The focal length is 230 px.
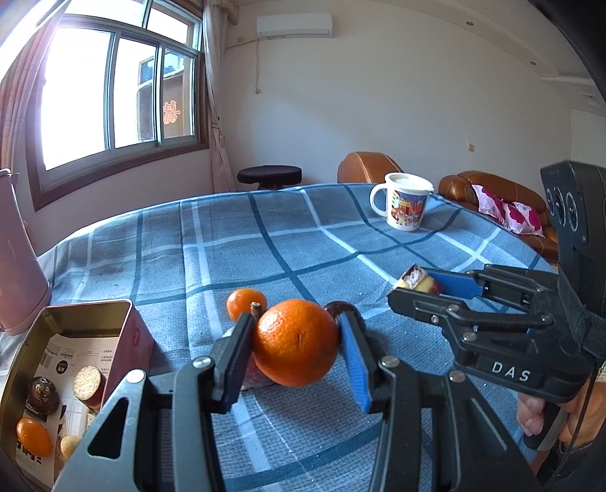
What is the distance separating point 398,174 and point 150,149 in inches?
65.63

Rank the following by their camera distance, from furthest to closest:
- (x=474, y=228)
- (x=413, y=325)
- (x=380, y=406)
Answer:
(x=474, y=228) → (x=413, y=325) → (x=380, y=406)

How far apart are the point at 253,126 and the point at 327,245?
92.50 inches

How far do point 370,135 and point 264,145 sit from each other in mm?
1136

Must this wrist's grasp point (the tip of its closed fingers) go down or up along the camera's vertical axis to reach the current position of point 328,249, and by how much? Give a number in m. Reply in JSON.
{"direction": "up", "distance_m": 0.049}

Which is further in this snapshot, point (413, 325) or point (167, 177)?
point (167, 177)

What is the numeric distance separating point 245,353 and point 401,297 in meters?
0.101

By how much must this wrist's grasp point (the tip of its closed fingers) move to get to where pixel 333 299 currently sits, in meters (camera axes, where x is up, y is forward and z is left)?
(-0.010, 0.120, -0.041)

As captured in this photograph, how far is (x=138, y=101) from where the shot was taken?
1.067m

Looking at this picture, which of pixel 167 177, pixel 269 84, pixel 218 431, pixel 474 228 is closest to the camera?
pixel 218 431

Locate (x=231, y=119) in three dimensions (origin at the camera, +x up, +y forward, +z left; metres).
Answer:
(1.534, 2.135, 0.710)

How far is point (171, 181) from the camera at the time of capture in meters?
1.556

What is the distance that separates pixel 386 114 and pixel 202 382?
2642 millimetres

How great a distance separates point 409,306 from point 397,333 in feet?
0.275

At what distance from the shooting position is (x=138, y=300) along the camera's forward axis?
23.2 cm

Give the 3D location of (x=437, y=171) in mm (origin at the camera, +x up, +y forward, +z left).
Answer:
(1013, 2176, -1631)

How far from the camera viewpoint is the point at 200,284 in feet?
0.848

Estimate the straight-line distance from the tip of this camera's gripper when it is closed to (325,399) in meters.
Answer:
0.074

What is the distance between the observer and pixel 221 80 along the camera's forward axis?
1.884 metres

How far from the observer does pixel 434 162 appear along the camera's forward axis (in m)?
2.132

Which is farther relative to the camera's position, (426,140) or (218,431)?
(426,140)

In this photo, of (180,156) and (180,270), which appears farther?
(180,156)

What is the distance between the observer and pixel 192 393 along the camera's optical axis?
0.059 meters

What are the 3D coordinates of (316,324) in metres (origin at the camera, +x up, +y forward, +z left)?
(-0.030, 0.104, -0.009)

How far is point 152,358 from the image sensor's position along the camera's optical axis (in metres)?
0.168

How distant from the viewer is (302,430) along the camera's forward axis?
0.411ft

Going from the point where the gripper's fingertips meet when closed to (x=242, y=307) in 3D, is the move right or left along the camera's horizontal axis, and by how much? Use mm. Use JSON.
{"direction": "left", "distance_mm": 48}
